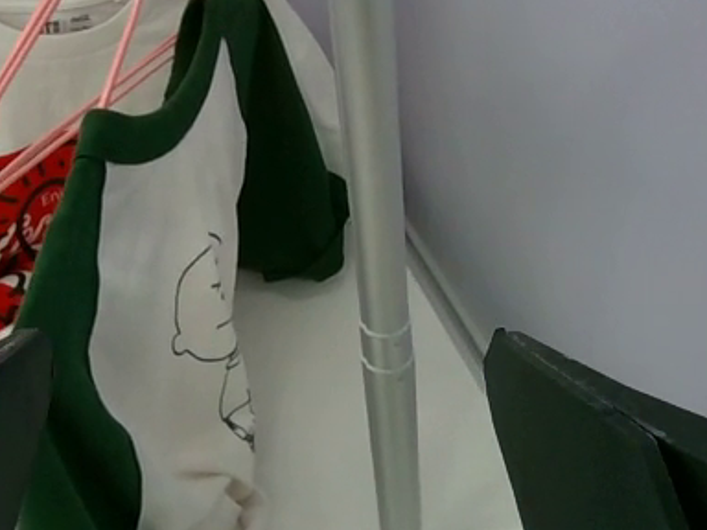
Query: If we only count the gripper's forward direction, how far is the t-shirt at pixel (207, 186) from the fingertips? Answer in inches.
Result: 9.1 inches
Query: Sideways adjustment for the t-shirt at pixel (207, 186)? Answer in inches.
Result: left: 1.4 inches
